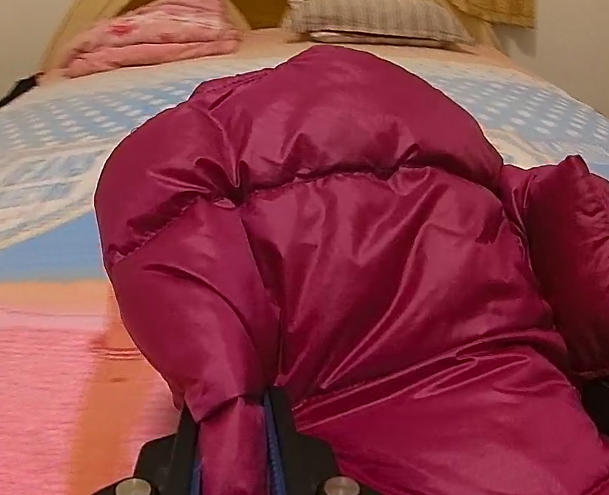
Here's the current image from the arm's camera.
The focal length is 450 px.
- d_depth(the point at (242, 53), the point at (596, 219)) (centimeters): 108.8
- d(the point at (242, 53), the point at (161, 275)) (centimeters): 125.3
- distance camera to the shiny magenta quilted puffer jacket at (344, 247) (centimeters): 13.3
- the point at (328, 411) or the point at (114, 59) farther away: point at (114, 59)
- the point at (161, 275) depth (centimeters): 12.3
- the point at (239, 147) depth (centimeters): 14.7
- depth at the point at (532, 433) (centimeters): 10.6
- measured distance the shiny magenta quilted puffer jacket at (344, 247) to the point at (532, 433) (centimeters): 7.7
